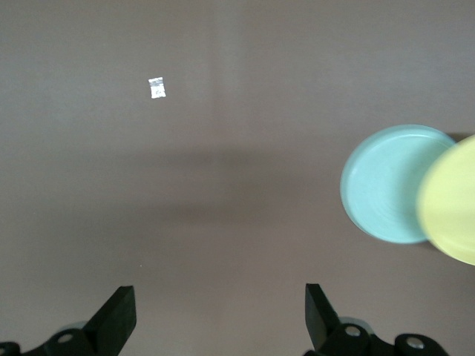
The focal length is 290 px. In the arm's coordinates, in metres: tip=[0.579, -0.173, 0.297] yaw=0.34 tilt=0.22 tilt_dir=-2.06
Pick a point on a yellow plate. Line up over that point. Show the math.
Yellow plate: at (446, 200)
Where the gripper would land: (264, 175)
Offset right in the image ≈ 0.257 m
Offset up in the image ≈ -0.027 m
Image right, in the arm's axes = (cos(yaw), sin(yaw)) = (cos(0.34), sin(0.34)) = (0.943, 0.333)
Image up, in the arm's axes = (-sin(yaw), cos(yaw)) = (-0.333, 0.943)
Move = offset right × image right + offset up × image up = 0.257 × (0.943, 0.333) + (-0.027) × (-0.333, 0.943) = (0.251, 0.060) m
Goal = tip + move = (0.579, -0.173) + (0.251, 0.060) = (0.830, -0.113) m
Distance to move = √(0.251² + 0.060²) = 0.258 m
Already lined up (within 0.02 m)? 0.258 ≥ 0.02, so no
